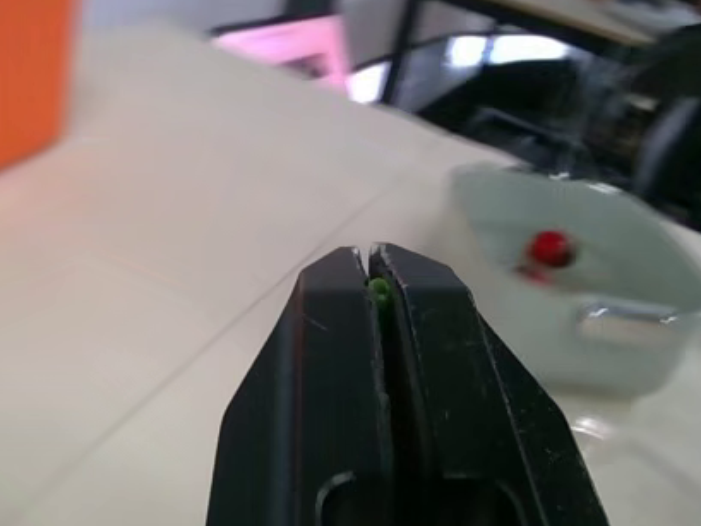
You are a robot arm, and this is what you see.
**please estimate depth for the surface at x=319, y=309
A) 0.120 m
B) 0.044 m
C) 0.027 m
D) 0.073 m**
D

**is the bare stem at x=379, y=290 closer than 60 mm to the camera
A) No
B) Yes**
A

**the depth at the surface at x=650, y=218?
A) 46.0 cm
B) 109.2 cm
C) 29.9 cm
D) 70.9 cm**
A

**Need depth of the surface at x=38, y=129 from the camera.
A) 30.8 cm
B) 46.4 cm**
B

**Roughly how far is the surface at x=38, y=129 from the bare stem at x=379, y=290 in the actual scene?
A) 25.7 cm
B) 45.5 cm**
B

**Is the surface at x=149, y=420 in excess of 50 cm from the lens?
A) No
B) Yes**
A

